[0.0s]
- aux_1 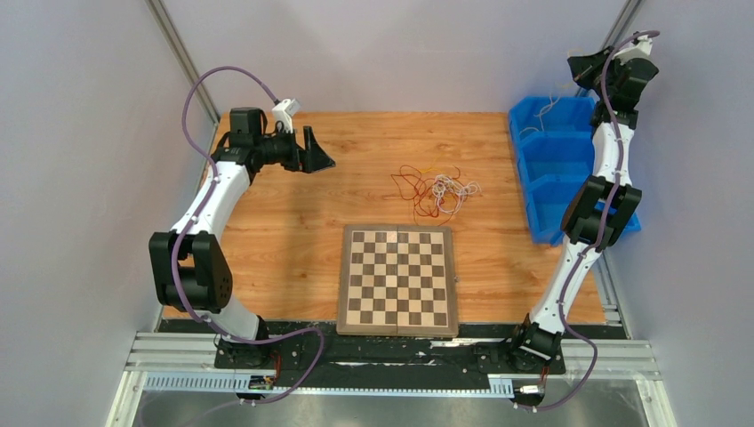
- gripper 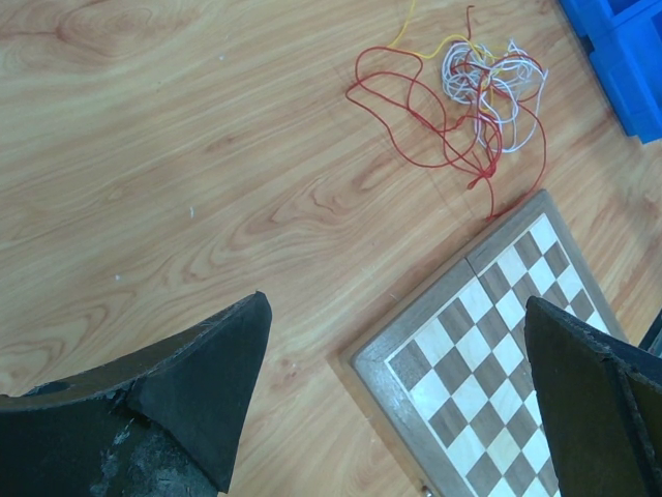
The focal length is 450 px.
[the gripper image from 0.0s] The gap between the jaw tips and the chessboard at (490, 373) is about 28.4 centimetres.
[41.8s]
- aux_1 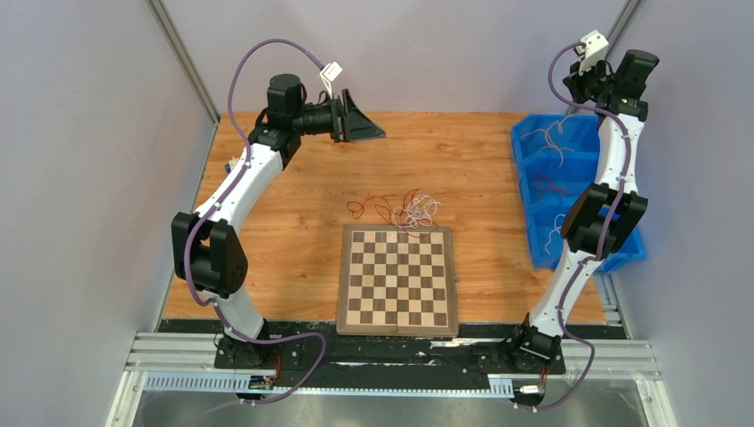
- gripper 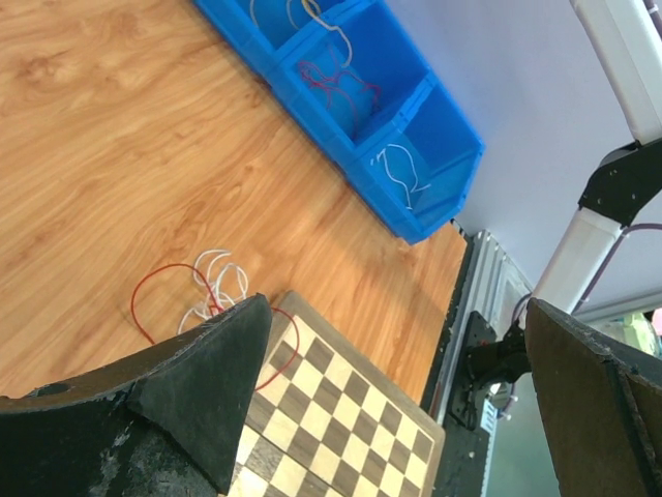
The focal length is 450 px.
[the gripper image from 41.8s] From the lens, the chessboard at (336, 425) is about 47.0 centimetres away.
